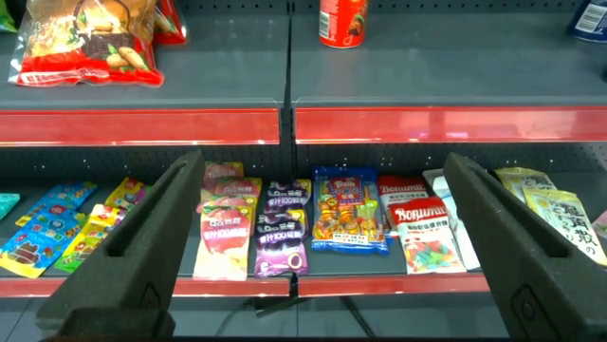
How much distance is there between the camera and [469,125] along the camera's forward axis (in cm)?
34.1

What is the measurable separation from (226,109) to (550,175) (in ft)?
2.882

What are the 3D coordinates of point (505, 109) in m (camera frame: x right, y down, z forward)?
(0.219, -0.072, 0.336)

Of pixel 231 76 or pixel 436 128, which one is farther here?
pixel 231 76

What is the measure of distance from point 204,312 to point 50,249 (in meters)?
0.431

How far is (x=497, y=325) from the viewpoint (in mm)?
920

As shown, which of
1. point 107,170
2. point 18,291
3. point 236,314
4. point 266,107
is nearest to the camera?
point 266,107

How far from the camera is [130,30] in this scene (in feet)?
1.206

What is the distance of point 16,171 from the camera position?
2.696 ft

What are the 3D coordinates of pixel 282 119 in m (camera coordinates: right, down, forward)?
(-0.023, -0.063, 0.342)

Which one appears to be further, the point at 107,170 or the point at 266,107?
the point at 107,170

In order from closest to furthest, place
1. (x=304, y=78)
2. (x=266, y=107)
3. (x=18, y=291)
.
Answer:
(x=266, y=107) < (x=304, y=78) < (x=18, y=291)

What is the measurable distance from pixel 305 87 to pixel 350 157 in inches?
17.34

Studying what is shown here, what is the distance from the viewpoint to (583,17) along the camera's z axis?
1.500ft

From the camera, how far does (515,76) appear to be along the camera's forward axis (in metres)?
0.382

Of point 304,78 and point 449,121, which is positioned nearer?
point 449,121

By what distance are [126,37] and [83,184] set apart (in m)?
0.602

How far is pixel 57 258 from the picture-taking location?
2.226ft

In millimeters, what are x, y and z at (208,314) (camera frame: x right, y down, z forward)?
(-283, 410, 924)

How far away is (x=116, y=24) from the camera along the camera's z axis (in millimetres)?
355

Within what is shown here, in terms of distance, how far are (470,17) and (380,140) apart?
0.357 meters

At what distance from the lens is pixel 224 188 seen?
0.755 m

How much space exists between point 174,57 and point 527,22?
1.852 feet
